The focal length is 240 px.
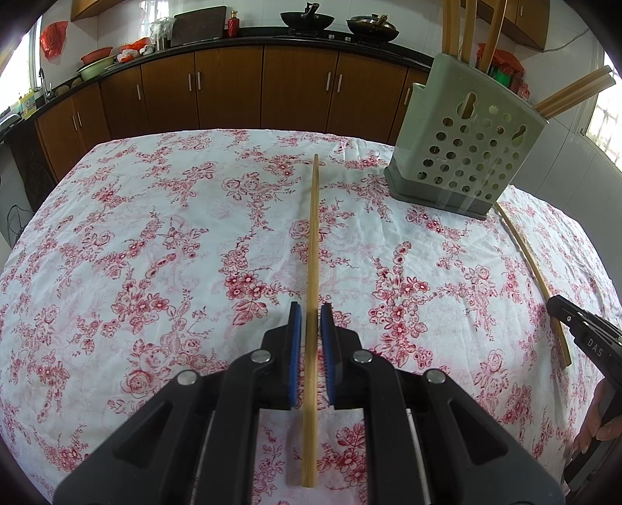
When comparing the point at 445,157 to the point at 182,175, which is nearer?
the point at 445,157

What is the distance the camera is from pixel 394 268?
5.83 inches

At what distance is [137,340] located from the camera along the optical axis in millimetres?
96

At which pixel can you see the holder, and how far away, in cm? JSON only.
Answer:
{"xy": [464, 150], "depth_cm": 15.0}

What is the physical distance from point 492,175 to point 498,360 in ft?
0.521

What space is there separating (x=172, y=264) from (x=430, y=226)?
196 mm

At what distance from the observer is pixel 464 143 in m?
0.146

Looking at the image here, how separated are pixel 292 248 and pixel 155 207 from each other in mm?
116

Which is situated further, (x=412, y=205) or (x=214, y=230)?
(x=412, y=205)

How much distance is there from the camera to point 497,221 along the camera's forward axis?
0.210m

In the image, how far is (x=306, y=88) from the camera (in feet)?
3.157

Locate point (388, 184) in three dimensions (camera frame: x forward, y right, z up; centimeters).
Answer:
(20.8, 7.4, 6.4)

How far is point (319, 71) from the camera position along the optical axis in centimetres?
89.3

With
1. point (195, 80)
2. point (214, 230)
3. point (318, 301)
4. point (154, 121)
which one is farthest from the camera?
point (154, 121)

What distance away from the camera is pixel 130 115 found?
943 mm

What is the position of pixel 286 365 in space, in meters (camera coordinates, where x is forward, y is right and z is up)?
(0.075, -0.008, -0.038)

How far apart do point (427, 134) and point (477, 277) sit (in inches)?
4.58

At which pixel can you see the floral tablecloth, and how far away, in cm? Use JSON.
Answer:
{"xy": [155, 233], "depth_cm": 14.2}

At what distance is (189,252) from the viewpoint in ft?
0.448
